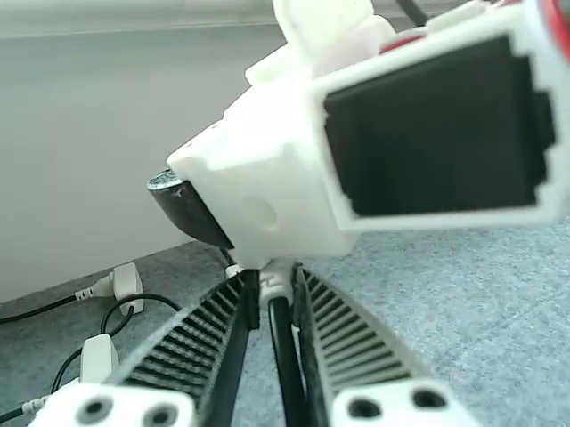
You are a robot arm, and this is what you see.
camera depth of the spot at [422, 252]: 49.4 cm.
camera depth of the spot at [134, 250]: 45.5 cm.
camera depth of the spot at [41, 116]: 36.3 cm.
camera depth of the spot at [30, 398]: 31.9 cm.
camera depth of the spot at [538, 239]: 50.5 cm.
camera depth of the spot at [393, 250]: 50.3 cm.
